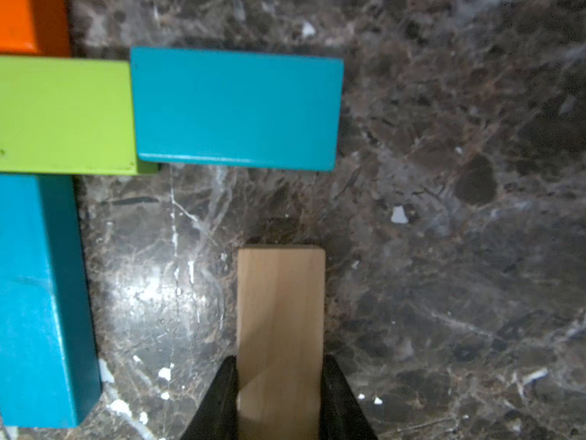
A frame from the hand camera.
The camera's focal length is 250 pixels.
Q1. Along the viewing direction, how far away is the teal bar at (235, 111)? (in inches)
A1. About 2.9 inches from the camera.

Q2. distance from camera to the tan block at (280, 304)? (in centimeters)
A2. About 8.2 centimeters.

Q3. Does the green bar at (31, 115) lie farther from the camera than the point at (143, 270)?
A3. nope

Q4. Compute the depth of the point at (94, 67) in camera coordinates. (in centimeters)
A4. It's roughly 6.7 centimeters from the lens.

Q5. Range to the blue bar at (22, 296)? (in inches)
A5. The depth is 3.1 inches.

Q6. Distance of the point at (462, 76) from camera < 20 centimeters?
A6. yep

